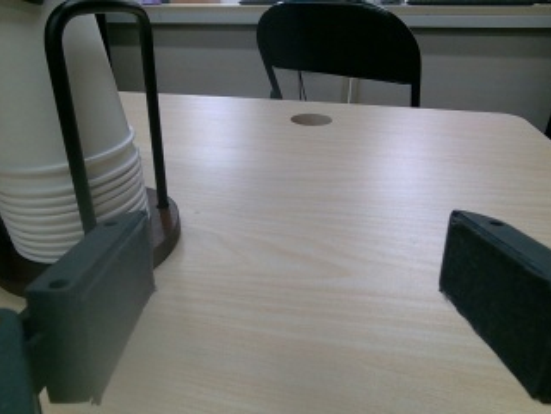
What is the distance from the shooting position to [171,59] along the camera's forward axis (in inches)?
63.40

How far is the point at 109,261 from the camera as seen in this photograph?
0.247 ft

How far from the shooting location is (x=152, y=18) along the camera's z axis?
1.578 metres

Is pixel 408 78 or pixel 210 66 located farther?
pixel 210 66

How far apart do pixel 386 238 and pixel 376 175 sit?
93 mm

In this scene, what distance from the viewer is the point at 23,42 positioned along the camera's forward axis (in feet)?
0.477

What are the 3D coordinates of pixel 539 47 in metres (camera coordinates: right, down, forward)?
(0.901, -0.543, 1.295)

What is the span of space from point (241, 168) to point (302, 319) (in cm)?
17.6

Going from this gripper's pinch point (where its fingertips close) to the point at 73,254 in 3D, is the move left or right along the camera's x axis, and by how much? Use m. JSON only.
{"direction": "left", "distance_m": 0.047}

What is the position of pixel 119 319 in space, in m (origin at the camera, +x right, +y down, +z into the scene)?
(-0.034, 0.025, 0.080)

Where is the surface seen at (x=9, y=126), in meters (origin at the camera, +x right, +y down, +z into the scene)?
(-0.116, -0.035, 0.158)

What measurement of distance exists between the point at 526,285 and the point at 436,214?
0.656 feet

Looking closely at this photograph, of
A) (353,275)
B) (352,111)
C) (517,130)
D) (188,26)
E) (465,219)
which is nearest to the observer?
(465,219)

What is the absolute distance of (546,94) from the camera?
1352mm

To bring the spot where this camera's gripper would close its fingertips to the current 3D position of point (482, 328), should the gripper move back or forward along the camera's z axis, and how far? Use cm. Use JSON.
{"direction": "back", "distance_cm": 2.9}

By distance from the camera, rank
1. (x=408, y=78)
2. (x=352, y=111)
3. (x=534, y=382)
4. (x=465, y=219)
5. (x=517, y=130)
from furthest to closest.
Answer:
(x=408, y=78)
(x=352, y=111)
(x=517, y=130)
(x=465, y=219)
(x=534, y=382)

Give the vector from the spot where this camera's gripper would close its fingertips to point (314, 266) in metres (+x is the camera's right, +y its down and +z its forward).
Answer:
(0.016, 0.025, 0.098)

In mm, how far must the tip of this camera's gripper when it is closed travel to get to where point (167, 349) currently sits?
88

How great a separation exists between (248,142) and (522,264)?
0.325 meters

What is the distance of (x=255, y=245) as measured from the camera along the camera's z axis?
8.93 inches

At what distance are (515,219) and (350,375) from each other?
17.8 centimetres

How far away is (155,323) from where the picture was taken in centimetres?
17.2

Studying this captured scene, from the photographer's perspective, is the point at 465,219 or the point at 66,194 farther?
the point at 66,194

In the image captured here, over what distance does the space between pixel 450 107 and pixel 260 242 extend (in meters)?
1.466

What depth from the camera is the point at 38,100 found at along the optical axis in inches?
6.10

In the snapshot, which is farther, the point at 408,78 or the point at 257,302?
the point at 408,78

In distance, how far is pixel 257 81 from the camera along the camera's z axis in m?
1.547
